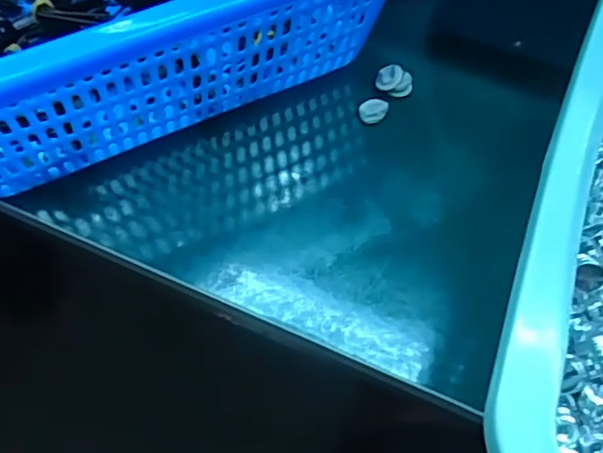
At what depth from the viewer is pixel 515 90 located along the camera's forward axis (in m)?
0.443

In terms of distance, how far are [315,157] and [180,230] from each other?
104 millimetres

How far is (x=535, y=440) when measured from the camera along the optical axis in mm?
213

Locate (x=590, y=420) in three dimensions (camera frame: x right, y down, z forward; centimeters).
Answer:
(11.6, 7.8, 24.7)

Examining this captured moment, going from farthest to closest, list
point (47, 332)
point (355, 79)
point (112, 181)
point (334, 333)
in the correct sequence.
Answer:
point (47, 332), point (355, 79), point (112, 181), point (334, 333)

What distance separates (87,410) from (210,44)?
0.852 metres

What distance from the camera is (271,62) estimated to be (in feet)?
1.262

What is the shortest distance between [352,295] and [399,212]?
0.067 metres

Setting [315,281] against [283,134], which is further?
[283,134]

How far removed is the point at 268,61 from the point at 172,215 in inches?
4.53

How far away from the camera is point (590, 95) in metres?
0.290

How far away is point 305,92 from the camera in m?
0.442

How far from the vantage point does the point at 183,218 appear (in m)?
0.394

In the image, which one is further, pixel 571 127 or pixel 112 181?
pixel 112 181

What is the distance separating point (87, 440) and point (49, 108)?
2.749 feet

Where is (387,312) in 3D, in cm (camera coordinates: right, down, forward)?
(5.1, 5.1, 36.0)

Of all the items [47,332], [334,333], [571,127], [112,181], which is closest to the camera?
[571,127]

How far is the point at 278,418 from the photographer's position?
1.013 metres

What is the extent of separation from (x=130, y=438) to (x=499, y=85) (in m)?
0.851

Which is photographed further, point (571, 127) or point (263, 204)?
point (263, 204)

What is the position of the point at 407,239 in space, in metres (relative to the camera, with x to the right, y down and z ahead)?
(0.066, 0.008, 0.386)

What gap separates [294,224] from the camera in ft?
1.270

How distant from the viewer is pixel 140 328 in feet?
3.438
